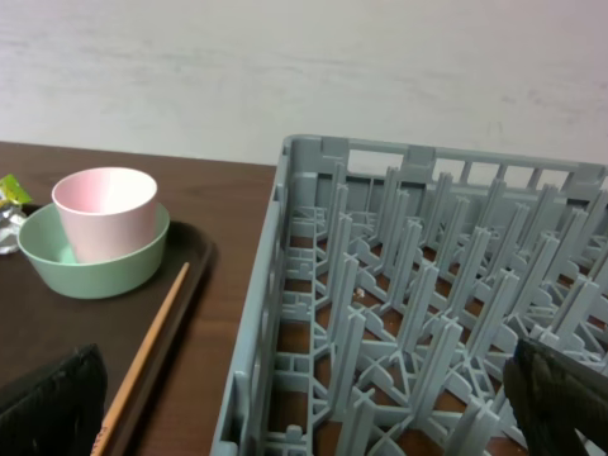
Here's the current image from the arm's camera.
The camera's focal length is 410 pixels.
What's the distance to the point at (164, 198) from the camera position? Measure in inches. 19.4in
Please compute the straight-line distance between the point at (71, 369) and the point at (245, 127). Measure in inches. 20.8in
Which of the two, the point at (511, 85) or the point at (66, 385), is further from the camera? The point at (511, 85)
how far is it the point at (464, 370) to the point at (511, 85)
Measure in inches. 16.3in
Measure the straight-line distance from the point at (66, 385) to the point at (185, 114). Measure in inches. 21.4in
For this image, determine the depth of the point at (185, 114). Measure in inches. 22.6in
